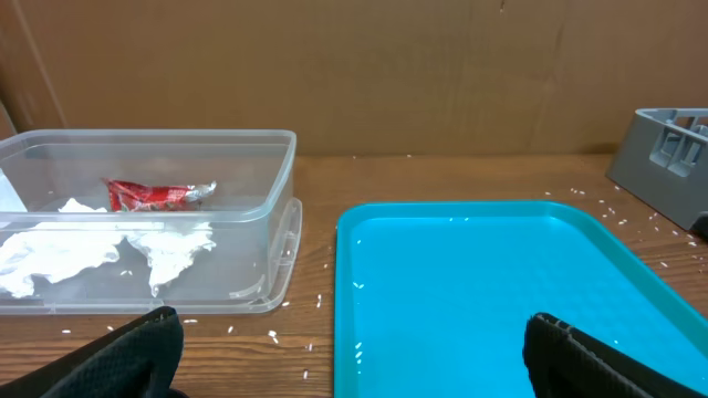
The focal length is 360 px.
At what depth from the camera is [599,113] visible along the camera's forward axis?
60.2 centimetres

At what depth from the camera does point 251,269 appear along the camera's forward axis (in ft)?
1.01

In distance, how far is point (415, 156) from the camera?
620 millimetres

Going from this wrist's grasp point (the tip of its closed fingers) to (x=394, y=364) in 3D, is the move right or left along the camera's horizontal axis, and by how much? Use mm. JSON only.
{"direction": "right", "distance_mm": 30}

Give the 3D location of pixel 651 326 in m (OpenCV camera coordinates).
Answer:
(0.253, 0.108, 0.304)

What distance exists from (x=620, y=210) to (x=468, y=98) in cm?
26.7

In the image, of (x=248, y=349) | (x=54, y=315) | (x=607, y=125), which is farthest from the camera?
(x=607, y=125)

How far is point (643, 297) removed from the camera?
332 millimetres

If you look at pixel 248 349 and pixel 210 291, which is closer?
pixel 248 349

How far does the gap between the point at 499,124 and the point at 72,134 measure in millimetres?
603

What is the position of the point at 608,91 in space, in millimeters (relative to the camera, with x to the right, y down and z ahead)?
(416, -179, 584)

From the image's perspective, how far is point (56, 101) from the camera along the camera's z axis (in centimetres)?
55.6

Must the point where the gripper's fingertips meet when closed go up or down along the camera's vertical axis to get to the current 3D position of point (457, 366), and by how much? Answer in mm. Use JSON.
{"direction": "down", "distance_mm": 92}

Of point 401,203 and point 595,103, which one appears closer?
point 401,203

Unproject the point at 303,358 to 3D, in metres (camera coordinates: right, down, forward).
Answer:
(-0.040, 0.122, 0.276)

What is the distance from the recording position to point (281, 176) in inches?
12.27

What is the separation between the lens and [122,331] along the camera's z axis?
0.248 ft

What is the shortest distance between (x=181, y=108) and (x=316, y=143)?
0.22 metres

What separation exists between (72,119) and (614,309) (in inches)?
30.25

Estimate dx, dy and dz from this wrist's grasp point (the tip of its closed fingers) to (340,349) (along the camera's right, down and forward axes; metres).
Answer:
(-0.011, 0.079, 0.174)

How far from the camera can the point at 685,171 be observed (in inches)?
17.40

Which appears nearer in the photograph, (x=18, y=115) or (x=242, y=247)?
(x=242, y=247)

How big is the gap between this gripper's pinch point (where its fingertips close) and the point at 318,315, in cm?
23.1

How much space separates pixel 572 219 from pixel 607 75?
11.74 inches

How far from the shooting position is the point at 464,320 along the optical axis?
30.9 cm

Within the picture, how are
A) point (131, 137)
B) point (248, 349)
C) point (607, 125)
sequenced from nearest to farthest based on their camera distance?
point (248, 349) → point (131, 137) → point (607, 125)

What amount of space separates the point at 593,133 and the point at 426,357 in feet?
1.81
